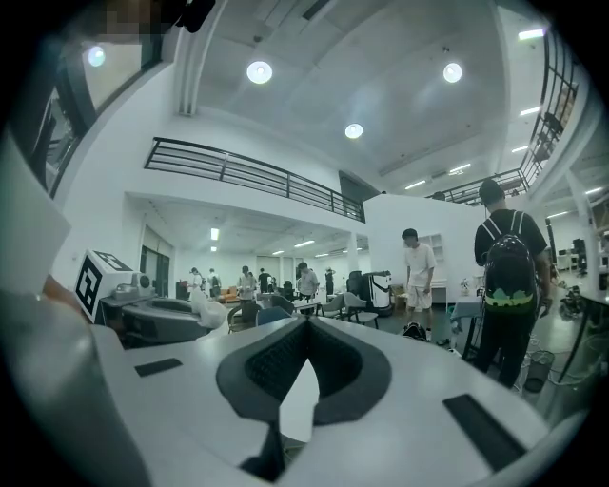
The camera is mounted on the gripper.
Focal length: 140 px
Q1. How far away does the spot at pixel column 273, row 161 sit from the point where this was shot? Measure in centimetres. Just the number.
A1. 379.5

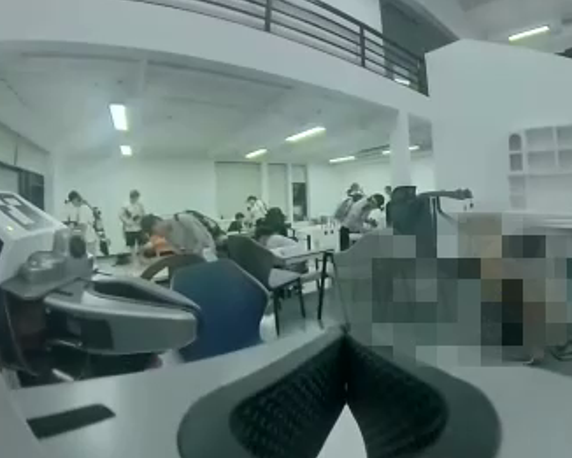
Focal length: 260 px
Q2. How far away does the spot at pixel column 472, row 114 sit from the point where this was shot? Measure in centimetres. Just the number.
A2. 356.3

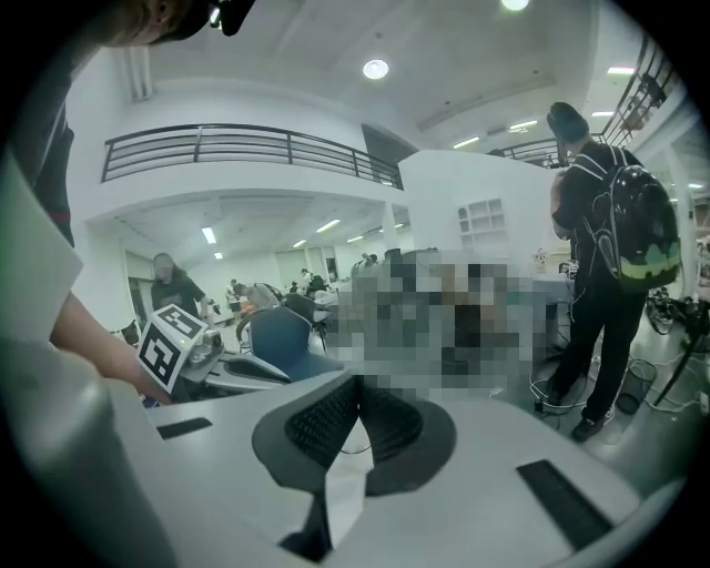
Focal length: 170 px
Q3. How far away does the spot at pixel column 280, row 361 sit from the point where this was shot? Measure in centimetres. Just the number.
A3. 116.5

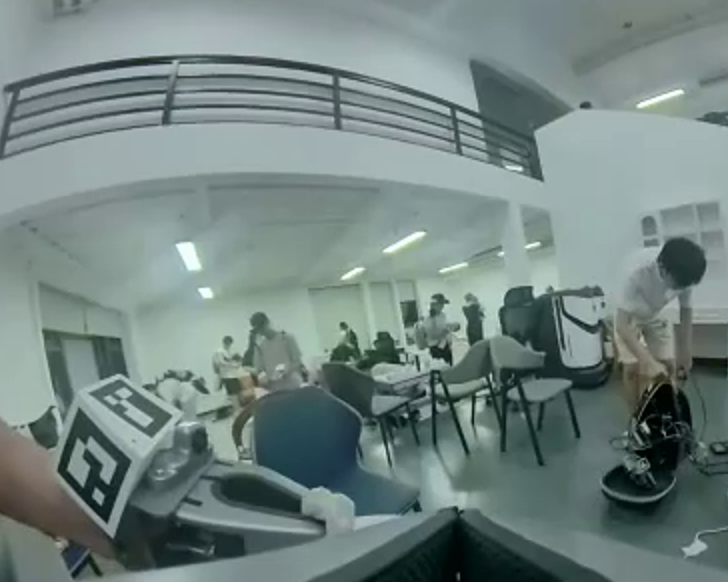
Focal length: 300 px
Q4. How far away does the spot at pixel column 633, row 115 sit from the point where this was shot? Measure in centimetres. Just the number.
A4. 303.3

